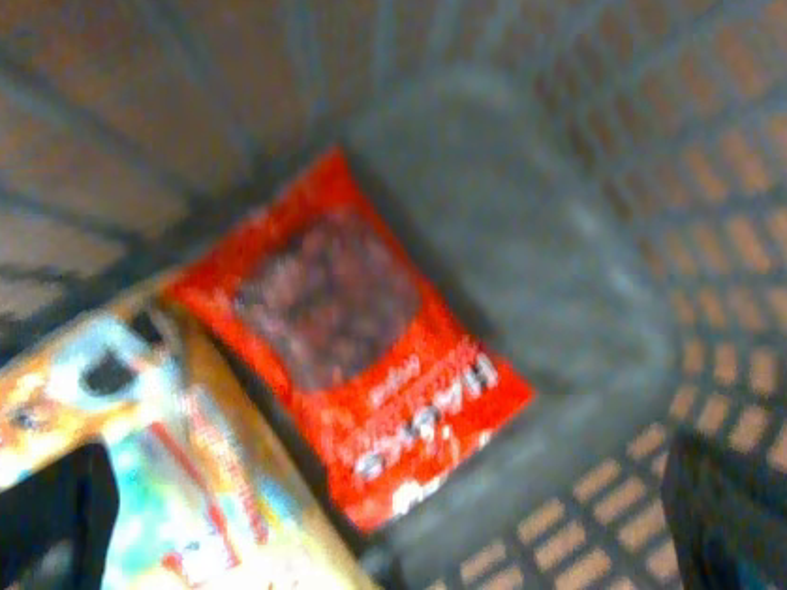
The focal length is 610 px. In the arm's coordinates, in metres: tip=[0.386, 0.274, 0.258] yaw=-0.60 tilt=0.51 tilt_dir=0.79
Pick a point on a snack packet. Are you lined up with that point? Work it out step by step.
Snack packet: at (307, 288)
Where the gripper would land: (349, 337)
Error right in the picture ≈ -0.021 m
Error up in the picture ≈ 0.024 m
Picture right, in the arm's axes = (cos(yaw), sin(yaw)) = (cos(-0.60), sin(-0.60)) = (0.825, -0.565)
Picture up, in the arm's axes = (-sin(yaw), cos(yaw)) = (0.565, 0.825)
Move = error right × picture right + error up × picture up = -0.021 × (0.825, -0.565) + 0.024 × (0.565, 0.825) = (-0.004, 0.032) m
Target = tip + move = (0.386, 0.274) + (-0.004, 0.032) = (0.382, 0.306) m
Length of the move = √((-0.004)² + 0.032²) = 0.032 m
Lined up (within 0.02 m)? 0.032 ≥ 0.02, so no
